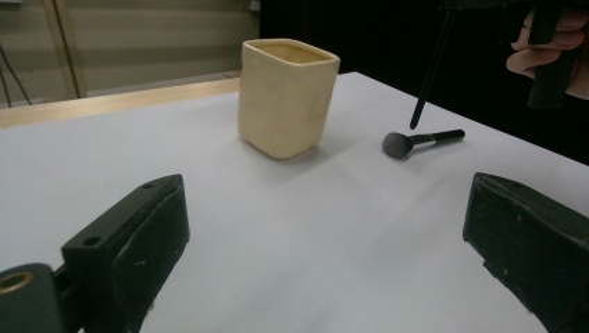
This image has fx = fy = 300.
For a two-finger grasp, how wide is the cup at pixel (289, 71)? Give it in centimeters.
9.4 centimeters.

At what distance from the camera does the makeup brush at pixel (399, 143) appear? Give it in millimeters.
375 millimeters.

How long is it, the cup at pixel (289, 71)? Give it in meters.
0.135 meters.

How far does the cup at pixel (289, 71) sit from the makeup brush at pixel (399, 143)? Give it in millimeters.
180 millimeters.

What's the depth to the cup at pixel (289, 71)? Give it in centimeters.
27.1 centimeters.

